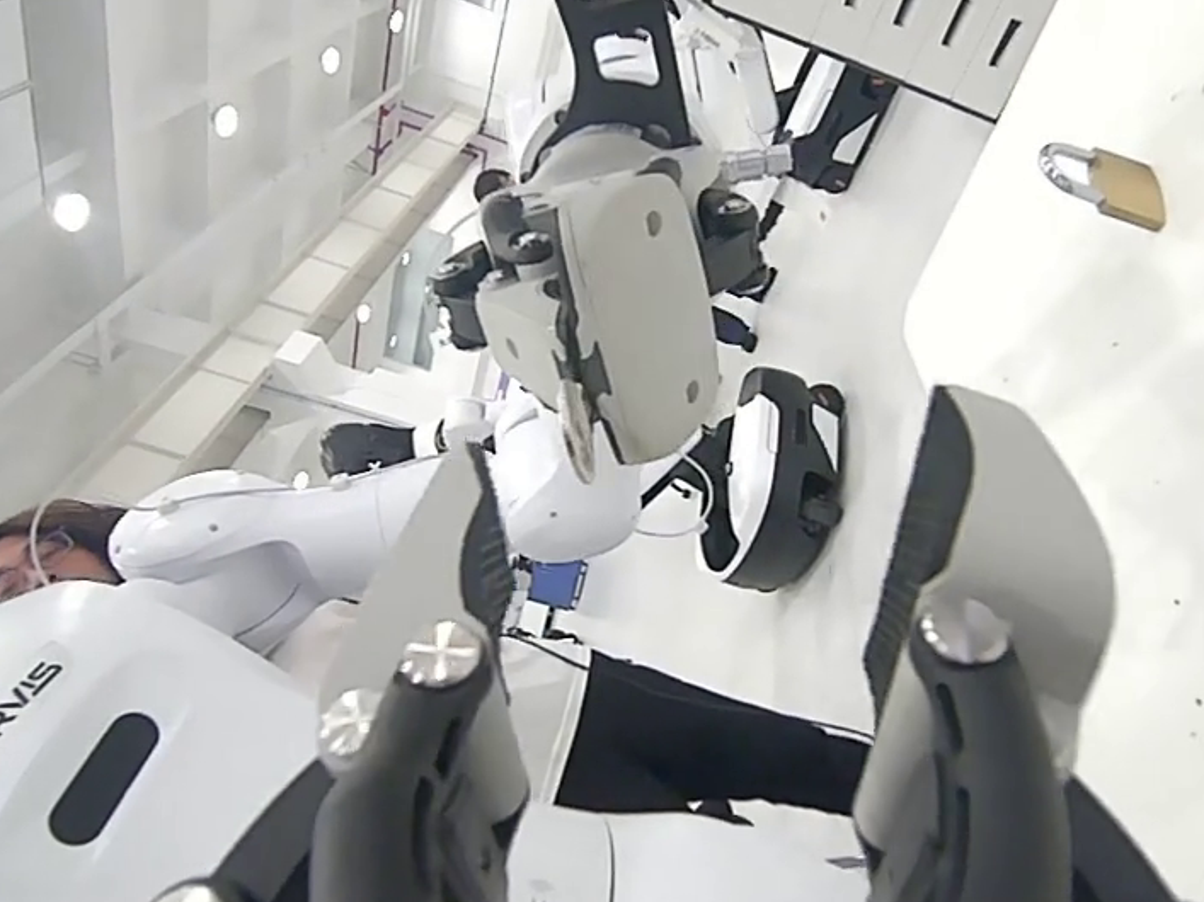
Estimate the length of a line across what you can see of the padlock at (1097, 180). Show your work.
Actual span: about 6.5 cm
Opposite edges: (1037, 161), (1165, 203)
Span in pixels = sqrt((1165 - 1037)^2 + (203 - 161)^2) = 135 px
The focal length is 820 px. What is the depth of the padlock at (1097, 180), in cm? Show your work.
Depth = focal length * actual span / span in pixels = 820 * 6.5 / 135 = 39.5 cm
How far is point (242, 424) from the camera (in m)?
5.53
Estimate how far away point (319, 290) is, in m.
6.10
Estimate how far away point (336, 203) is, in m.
6.63
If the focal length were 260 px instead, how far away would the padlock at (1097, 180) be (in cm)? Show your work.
Depth = focal length * actual span / span in pixels = 260 * 6.5 / 135 = 12.5 cm
